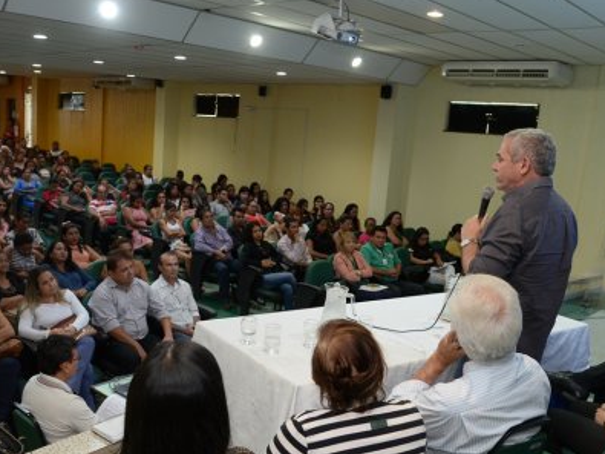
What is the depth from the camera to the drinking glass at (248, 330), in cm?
265.4
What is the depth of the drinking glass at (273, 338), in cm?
259.0
